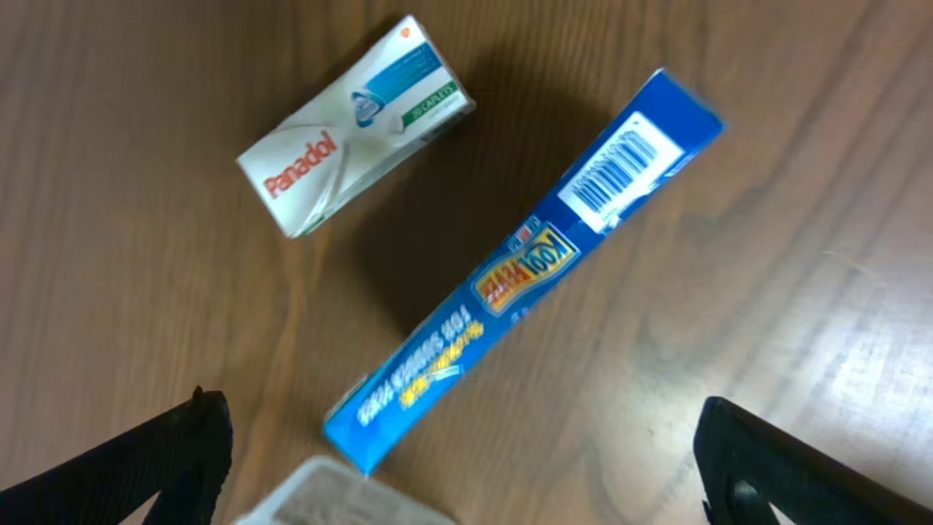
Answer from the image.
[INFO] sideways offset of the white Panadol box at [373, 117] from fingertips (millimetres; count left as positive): 44
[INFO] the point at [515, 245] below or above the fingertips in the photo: above
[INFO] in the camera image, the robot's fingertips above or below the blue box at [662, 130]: below
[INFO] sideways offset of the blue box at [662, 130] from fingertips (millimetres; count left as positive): -58
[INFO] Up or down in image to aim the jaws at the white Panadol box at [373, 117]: up
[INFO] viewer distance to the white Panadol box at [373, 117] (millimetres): 229
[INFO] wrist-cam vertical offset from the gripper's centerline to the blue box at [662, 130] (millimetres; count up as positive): 49
